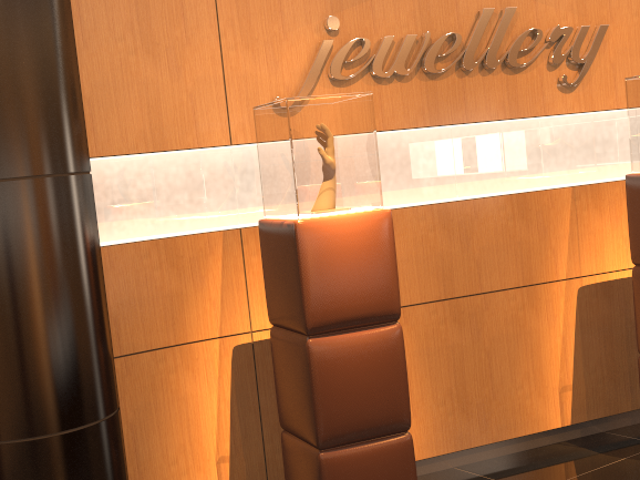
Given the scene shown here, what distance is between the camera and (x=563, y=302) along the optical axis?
557 centimetres

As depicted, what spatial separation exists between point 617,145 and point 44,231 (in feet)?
12.0

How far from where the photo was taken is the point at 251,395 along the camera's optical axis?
4.83 m

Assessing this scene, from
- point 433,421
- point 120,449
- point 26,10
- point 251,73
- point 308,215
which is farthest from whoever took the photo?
point 433,421

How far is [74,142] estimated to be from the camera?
326cm

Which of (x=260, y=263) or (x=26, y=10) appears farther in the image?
(x=260, y=263)

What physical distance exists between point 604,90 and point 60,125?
3492 mm

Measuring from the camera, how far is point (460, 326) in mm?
5302

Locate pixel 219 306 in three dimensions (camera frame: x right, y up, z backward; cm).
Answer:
(-49, -32, -475)

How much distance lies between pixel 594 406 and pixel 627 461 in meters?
0.51

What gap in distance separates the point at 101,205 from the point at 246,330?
95cm

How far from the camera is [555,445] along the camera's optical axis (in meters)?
5.61

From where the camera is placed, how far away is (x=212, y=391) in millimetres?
4738

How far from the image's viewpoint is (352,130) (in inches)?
164

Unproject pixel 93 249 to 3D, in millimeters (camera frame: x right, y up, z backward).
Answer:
(-774, -34, -3331)

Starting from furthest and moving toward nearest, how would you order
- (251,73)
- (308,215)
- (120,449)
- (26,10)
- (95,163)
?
(251,73) > (95,163) > (308,215) > (120,449) > (26,10)

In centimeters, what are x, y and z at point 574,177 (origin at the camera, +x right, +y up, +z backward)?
(143, 35, -558)

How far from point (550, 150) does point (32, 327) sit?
3338 millimetres

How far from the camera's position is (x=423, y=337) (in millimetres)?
5216

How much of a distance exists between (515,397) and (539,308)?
0.51 metres

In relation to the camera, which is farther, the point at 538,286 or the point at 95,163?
the point at 538,286

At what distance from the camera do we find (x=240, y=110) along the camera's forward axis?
15.6 feet

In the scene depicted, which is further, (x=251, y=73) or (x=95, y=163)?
(x=251, y=73)
